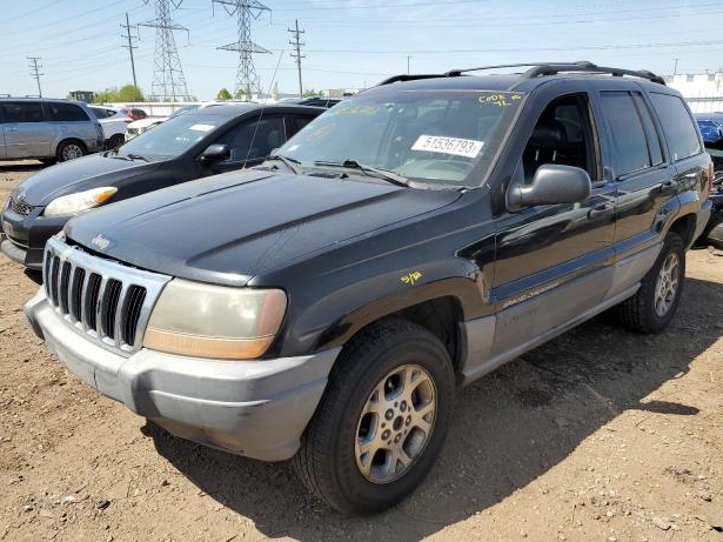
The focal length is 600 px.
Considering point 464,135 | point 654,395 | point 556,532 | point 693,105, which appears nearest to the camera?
point 556,532

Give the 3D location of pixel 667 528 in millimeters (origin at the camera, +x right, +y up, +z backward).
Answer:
(1310, -1103, -2564)

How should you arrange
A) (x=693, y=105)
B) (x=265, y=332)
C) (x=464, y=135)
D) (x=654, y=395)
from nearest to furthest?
(x=265, y=332) < (x=464, y=135) < (x=654, y=395) < (x=693, y=105)

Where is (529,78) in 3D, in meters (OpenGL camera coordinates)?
(0.97, 1.11, -3.43)

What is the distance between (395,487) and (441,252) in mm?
1047

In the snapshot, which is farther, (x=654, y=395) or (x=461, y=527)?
(x=654, y=395)

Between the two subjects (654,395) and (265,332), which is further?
(654,395)

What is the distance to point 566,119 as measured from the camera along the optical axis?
3.57 meters

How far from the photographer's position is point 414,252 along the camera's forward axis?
2502 millimetres

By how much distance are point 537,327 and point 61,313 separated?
2407 millimetres

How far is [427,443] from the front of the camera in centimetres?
273

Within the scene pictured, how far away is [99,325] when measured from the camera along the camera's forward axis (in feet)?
7.90

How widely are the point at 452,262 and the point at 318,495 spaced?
113cm

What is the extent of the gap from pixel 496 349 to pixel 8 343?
11.3 feet

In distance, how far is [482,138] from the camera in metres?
3.09

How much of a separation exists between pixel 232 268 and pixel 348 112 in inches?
79.6

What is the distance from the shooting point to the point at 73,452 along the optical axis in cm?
303

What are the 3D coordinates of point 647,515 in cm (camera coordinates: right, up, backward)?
(126, -108, -264)

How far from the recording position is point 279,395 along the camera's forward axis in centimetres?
209

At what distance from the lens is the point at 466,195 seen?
282 cm

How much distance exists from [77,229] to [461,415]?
2264 mm

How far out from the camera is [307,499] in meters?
2.72
